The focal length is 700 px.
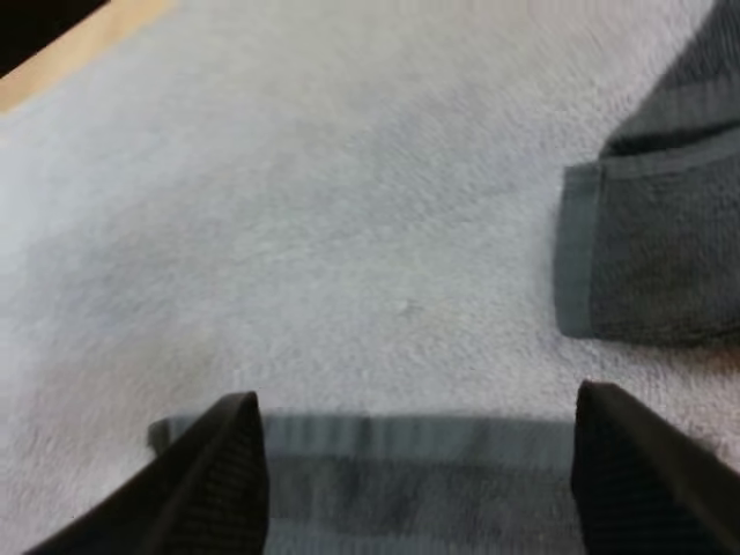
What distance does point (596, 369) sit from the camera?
0.235 m

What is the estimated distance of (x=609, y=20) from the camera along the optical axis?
25.2 centimetres

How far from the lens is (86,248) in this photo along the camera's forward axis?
45.5 cm

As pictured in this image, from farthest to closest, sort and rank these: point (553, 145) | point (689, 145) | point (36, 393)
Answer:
point (36, 393) > point (553, 145) > point (689, 145)

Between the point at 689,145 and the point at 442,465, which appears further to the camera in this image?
the point at 442,465

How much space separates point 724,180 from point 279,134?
0.219 meters

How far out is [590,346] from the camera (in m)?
0.238

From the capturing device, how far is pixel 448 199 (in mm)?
283

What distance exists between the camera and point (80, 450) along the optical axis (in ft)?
1.356

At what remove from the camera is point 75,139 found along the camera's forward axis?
0.494 meters

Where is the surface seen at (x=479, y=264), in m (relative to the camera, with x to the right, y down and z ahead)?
(0.039, -0.009, 0.270)

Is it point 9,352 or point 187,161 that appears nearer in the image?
point 187,161

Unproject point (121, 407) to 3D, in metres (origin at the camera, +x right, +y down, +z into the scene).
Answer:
(-0.144, 0.067, 0.397)

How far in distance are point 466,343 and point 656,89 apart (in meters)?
0.109

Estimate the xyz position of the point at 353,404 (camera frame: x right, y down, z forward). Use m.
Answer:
(-0.011, 0.049, 0.296)

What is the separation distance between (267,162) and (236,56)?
0.248ft

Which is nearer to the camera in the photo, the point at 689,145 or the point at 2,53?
the point at 689,145

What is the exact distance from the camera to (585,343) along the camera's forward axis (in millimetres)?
239

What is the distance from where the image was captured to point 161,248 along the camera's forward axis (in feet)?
1.322

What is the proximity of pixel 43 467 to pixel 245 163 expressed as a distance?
232 millimetres

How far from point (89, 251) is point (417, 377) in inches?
10.68

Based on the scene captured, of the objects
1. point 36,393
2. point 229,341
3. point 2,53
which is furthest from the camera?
point 2,53

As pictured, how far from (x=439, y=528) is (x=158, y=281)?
0.725ft
